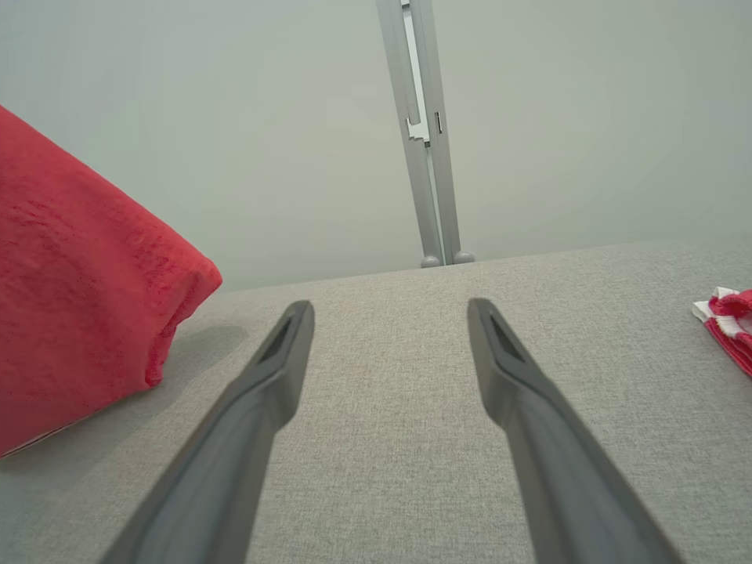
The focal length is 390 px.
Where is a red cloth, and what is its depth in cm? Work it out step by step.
Location: (72, 280)
Endpoints: (19, 120), (101, 407)
Size in the image = √((101 - 19)² + (407 - 120)²) = 298 px
Physical size ≈ 24.2 cm
Distance from the camera = focal length × physical size / size in the image = 390 × 24.2 / 298 = 31.7 cm
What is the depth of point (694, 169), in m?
0.613
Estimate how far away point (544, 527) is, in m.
0.061
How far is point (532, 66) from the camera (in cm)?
58.6
